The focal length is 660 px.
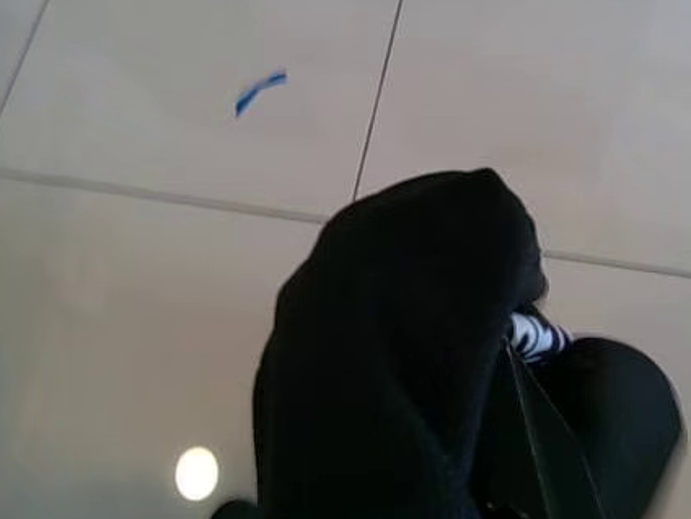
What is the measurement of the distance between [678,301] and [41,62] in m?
0.966

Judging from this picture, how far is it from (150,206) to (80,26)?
0.365 meters

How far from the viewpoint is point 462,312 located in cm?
8.5

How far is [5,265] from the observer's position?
0.937m

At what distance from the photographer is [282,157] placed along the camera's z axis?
2.841 ft

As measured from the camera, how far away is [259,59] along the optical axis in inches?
36.42

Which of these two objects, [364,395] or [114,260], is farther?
[114,260]

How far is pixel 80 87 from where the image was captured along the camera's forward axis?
996 mm

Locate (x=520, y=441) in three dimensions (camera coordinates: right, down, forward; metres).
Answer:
(0.020, 0.021, 0.076)

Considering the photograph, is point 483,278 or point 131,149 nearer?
point 483,278

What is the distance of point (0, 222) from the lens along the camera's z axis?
3.148 feet

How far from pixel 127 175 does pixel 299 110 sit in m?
0.257

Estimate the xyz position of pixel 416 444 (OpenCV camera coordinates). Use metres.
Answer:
(0.008, 0.020, 0.072)

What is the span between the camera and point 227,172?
2.895 ft

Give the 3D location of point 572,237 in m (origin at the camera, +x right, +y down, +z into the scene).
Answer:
(0.258, -0.026, 0.737)

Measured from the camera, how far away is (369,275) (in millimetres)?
94

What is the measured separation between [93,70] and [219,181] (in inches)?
12.11

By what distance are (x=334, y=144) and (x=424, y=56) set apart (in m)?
0.169

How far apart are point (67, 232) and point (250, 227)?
0.272 m

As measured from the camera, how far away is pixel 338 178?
2.744 ft
